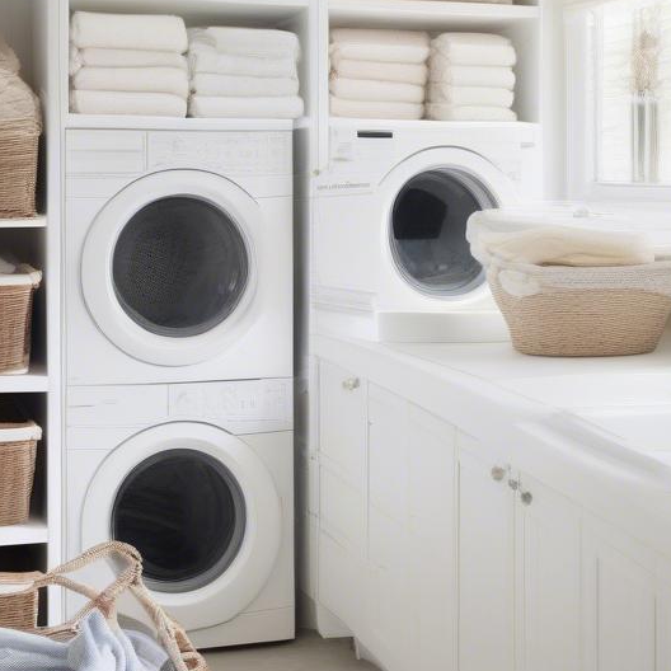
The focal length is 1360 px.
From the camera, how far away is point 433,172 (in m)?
3.73

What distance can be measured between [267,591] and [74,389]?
0.75 meters

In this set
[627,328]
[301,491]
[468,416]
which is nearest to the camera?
[468,416]

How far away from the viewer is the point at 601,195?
3796mm

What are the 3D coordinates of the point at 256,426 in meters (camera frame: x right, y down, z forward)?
(-0.21, 0.23, 3.56)

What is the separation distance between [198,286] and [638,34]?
135cm

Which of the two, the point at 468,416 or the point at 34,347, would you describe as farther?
the point at 34,347

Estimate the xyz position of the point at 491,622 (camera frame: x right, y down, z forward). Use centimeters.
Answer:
(28, 52, 250)

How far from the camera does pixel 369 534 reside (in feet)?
10.6

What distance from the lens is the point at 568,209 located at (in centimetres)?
341

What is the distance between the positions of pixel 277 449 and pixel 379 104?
956 mm

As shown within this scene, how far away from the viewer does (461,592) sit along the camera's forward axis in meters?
2.66

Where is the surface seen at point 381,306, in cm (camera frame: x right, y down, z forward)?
(12, -8, 365)

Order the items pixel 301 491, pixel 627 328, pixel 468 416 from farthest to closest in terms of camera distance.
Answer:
pixel 301 491 > pixel 627 328 > pixel 468 416

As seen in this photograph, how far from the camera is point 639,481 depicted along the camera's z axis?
6.35ft

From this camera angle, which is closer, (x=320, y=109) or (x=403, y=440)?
(x=403, y=440)

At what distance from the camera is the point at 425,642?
2887mm

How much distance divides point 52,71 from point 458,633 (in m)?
1.64

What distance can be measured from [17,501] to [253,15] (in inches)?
57.8

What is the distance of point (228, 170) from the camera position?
346 centimetres

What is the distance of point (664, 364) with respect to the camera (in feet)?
9.87

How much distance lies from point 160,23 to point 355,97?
558 mm

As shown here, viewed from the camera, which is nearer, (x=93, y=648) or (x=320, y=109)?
(x=93, y=648)
